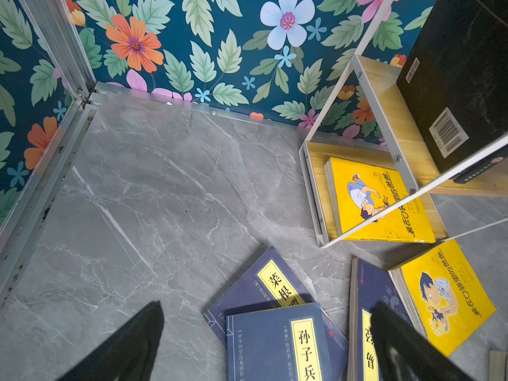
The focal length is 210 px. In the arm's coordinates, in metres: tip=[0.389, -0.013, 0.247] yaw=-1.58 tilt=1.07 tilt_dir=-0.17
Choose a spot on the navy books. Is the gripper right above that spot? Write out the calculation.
Navy books: pixel (272, 343)
Spot straight below the gripper: (216, 334)
Error right in the picture ≈ 0.070 m
Error up in the picture ≈ -0.009 m
Picture right, in the arm's axes = (cos(yaw), sin(yaw)) = (cos(-1.58), sin(-1.58)) = (-0.009, -1.000)
Picture up, in the arm's axes = (-sin(yaw), cos(yaw)) = (1.000, -0.009)
Move = error right * picture right + error up * picture up = 0.070 * (-0.009, -1.000) + (-0.009) * (1.000, -0.009) = (-0.010, -0.070) m
New position = tip + move = (0.389, -0.013) + (-0.010, -0.070) = (0.379, -0.083) m
Length of the move = sqrt((-0.010)^2 + (-0.070)^2) = 0.071 m
Lined up (within 0.02 m)? 0.071 >= 0.02, so no
